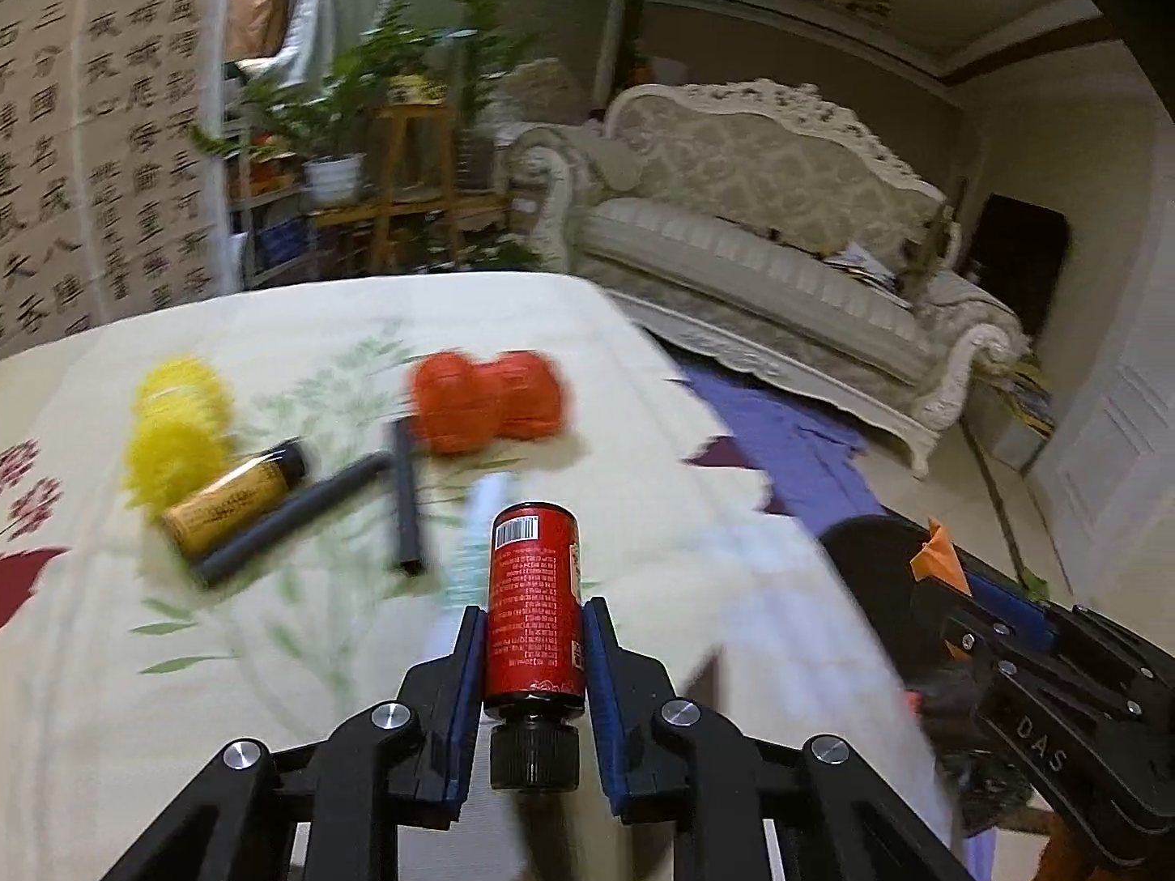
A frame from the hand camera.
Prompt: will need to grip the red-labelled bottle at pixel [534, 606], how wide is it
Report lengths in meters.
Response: 0.021

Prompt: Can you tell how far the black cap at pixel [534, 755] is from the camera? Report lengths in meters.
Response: 0.092

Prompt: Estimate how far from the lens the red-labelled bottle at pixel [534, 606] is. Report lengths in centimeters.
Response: 10.8

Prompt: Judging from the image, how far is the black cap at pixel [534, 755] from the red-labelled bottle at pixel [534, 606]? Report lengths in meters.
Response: 0.033

